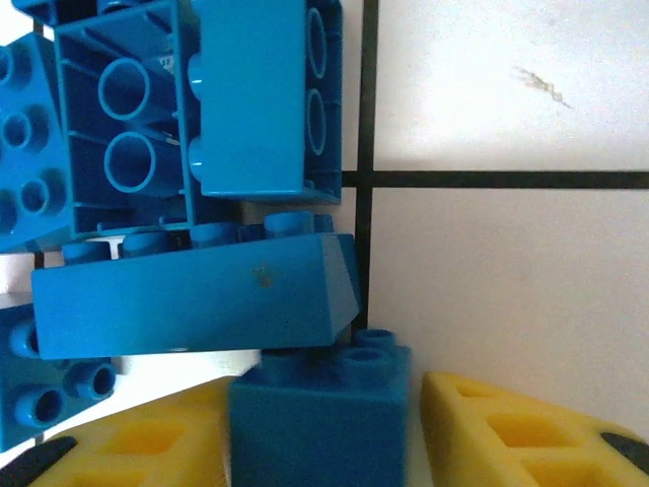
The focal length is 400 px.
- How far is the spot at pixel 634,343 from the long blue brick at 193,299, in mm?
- Somewhere around 89 mm.
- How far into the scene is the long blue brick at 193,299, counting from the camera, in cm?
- It's about 7.4 cm away.
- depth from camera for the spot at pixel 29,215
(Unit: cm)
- I'd estimate 9.4 cm.
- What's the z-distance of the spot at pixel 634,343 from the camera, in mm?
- I'd say 82 mm.
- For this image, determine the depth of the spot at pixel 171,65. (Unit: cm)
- It's 9.7 cm away.
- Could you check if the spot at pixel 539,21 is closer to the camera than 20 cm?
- yep
